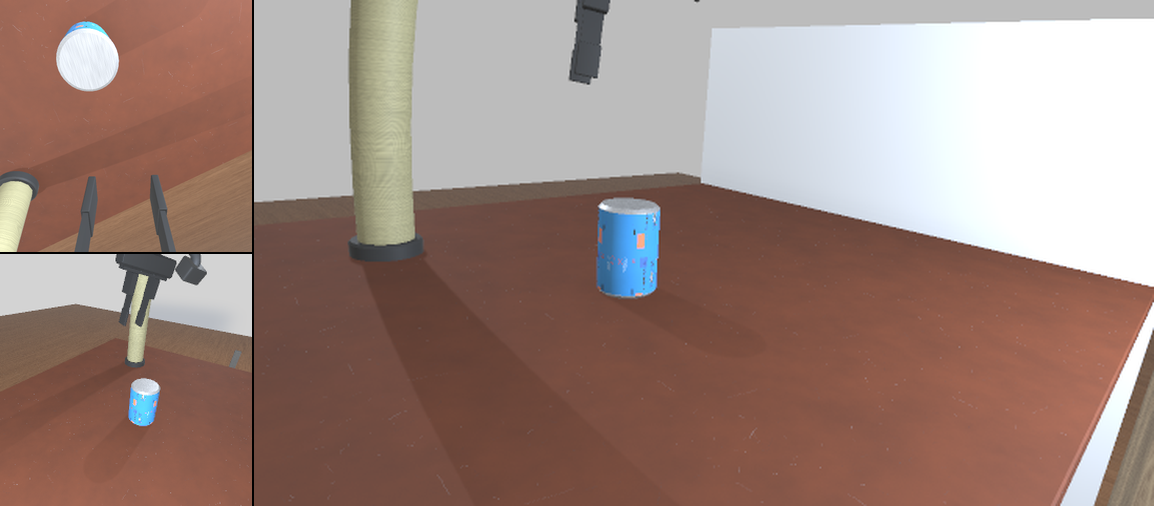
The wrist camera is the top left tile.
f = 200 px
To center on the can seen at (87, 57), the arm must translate left.
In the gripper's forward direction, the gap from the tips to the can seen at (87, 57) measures 12 cm.
